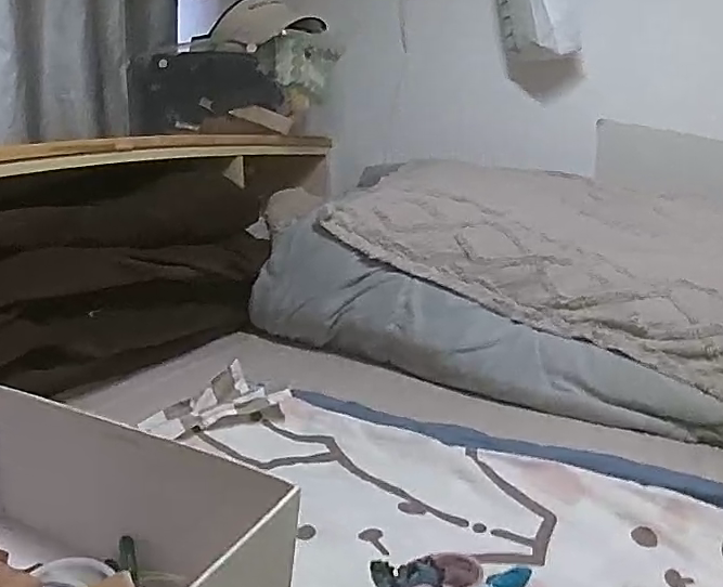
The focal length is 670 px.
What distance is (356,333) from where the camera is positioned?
37.69 inches

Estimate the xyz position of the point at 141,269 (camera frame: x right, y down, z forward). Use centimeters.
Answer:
(-26.5, -3.7, 79.6)

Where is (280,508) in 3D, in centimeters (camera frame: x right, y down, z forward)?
(-4.0, 10.6, 31.8)

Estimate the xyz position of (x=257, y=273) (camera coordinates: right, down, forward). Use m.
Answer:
(-0.154, -0.031, 1.005)

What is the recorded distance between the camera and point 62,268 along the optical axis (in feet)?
2.271

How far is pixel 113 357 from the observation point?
76.9cm

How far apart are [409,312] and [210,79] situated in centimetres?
67.3

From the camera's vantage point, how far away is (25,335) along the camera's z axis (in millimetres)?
637

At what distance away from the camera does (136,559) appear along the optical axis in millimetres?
395

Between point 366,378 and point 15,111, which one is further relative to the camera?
point 15,111

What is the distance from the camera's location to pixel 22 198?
2.589 ft

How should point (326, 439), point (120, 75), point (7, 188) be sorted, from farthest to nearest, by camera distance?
1. point (120, 75)
2. point (7, 188)
3. point (326, 439)

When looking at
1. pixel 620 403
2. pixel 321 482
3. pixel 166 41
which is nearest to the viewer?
pixel 321 482

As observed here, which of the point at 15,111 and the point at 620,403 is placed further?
the point at 15,111

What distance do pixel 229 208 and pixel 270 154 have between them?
0.301 m

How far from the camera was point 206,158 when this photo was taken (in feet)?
3.585

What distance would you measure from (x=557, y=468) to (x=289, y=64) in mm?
939

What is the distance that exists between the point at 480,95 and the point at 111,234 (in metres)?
0.831

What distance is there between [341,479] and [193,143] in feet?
2.109

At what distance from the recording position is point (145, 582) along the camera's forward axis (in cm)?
37.9

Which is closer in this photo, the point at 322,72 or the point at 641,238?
the point at 641,238

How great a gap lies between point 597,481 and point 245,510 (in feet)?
1.177

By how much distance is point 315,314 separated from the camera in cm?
97.3
